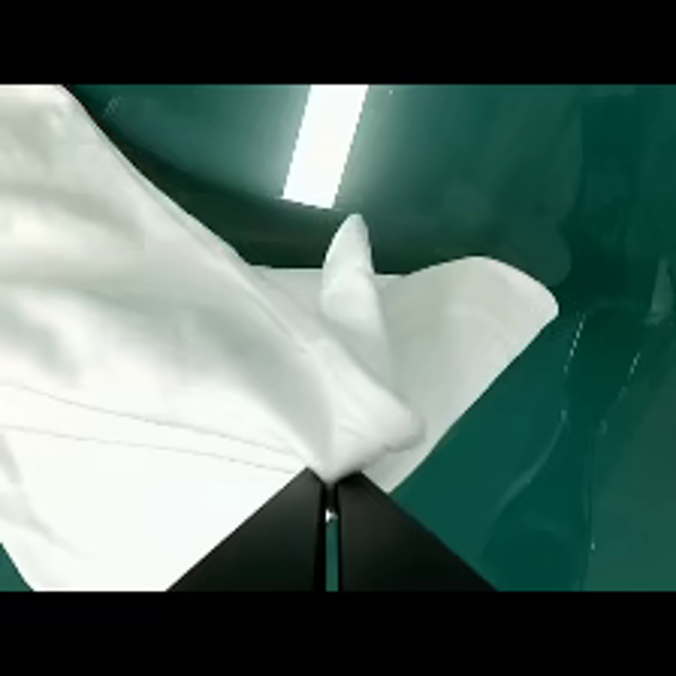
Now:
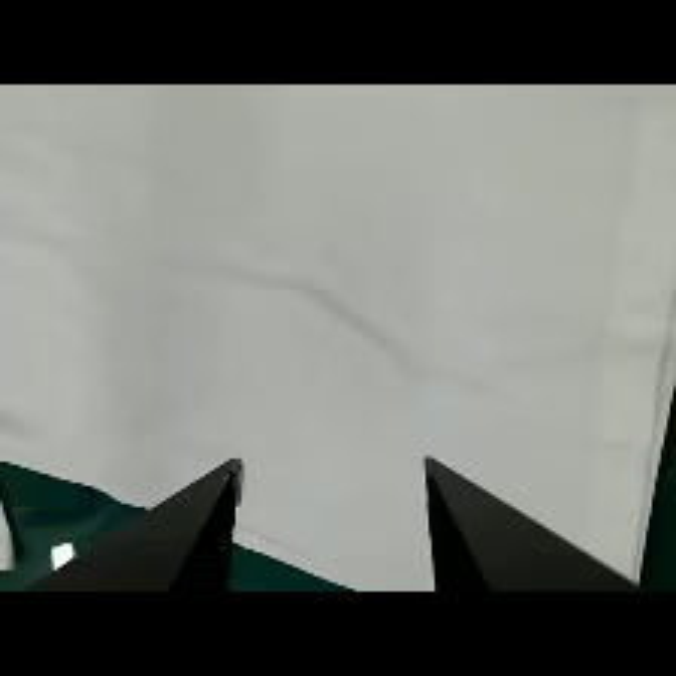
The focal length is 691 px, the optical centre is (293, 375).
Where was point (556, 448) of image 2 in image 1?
out of view
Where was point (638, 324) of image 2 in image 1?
out of view
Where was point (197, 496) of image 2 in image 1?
on the gripper
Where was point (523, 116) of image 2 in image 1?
out of view
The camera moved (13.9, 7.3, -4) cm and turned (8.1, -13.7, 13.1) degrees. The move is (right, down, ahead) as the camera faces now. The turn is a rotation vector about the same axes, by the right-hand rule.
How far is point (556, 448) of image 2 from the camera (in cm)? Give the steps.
In image 1: out of view, so can't triangulate
Depth: about 28.6 cm
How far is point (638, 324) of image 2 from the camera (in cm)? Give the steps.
In image 1: out of view, so can't triangulate
Depth: about 25.9 cm
